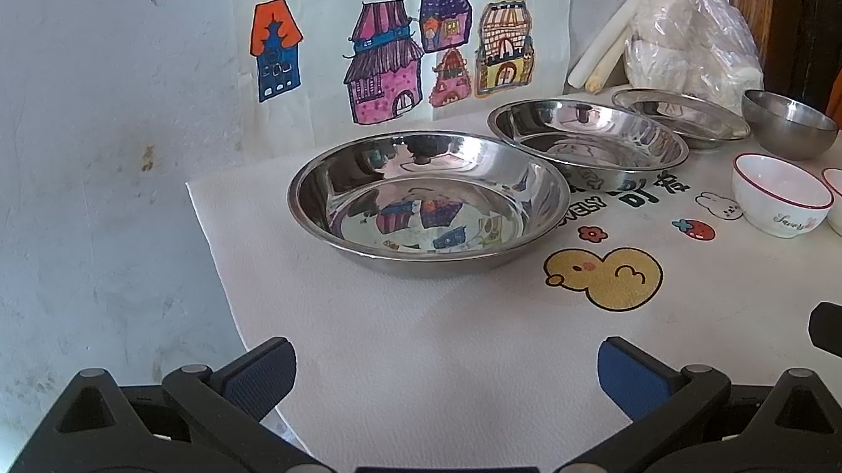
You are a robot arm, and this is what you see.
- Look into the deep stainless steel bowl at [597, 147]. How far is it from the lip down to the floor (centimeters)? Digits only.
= 2
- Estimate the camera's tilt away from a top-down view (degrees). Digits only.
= 57
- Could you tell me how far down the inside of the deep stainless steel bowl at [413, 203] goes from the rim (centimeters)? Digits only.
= 3
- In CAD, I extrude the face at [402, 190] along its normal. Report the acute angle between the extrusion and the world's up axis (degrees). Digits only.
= 12
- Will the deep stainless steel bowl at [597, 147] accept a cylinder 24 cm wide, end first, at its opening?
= No
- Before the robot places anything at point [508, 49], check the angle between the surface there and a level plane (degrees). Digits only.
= 82
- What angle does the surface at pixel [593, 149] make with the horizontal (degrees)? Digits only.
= 3
